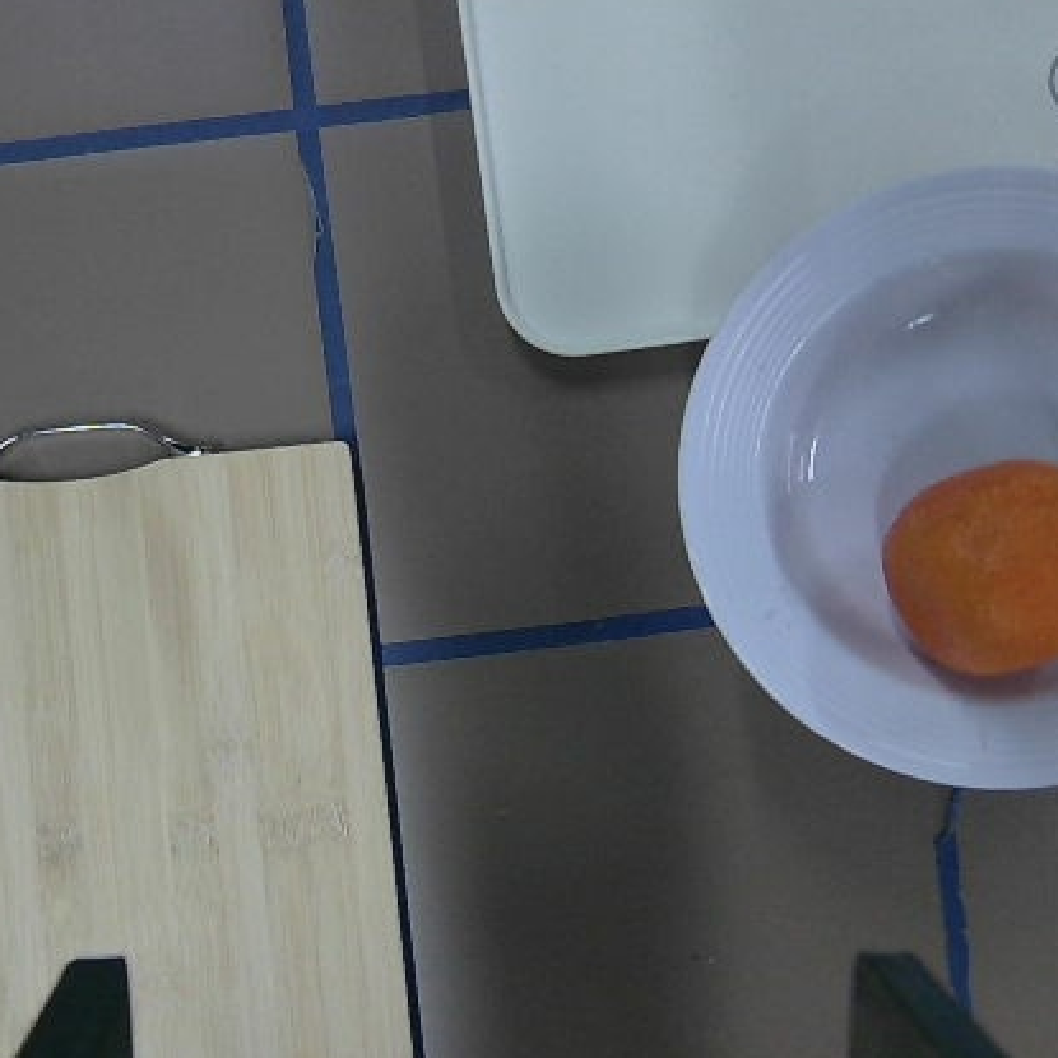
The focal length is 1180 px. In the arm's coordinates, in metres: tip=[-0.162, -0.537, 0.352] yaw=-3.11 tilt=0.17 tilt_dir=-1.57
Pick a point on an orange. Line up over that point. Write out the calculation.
Orange: pixel (1008, 559)
Going straight down, the gripper lands at: (423, 743)
Error right in the image ≈ 0.202 m
Error up in the image ≈ 0.069 m
Image right, in the arm's axes = (cos(yaw), sin(yaw)) = (cos(-3.11), sin(-3.11)) = (-1.000, -0.032)
Image up, in the arm's axes = (-sin(yaw), cos(yaw)) = (0.032, -1.000)
Move = error right × image right + error up × image up = 0.202 × (-1.000, -0.032) + 0.069 × (0.032, -1.000) = (-0.200, -0.075) m
New position = tip + move = (-0.162, -0.537) + (-0.200, -0.075) = (-0.362, -0.612) m
Distance to move = √((-0.200)² + (-0.075)²) = 0.214 m
Lined up to begin with (within 0.02 m)? 0.214 ≥ 0.02, so no
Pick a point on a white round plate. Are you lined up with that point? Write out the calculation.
White round plate: pixel (990, 314)
Going straight down, the gripper lands at: (423, 743)
Error right in the image ≈ 0.224 m
Error up in the image ≈ 0.168 m
Image right, in the arm's axes = (cos(yaw), sin(yaw)) = (cos(-3.11), sin(-3.11)) = (-1.000, -0.032)
Image up, in the arm's axes = (-sin(yaw), cos(yaw)) = (0.032, -1.000)
Move = error right × image right + error up × image up = 0.224 × (-1.000, -0.032) + 0.168 × (0.032, -1.000) = (-0.219, -0.175) m
New position = tip + move = (-0.162, -0.537) + (-0.219, -0.175) = (-0.381, -0.712) m
Distance to move = √((-0.219)² + (-0.175)²) = 0.280 m
Lined up (within 0.02 m)? 0.280 ≥ 0.02, so no
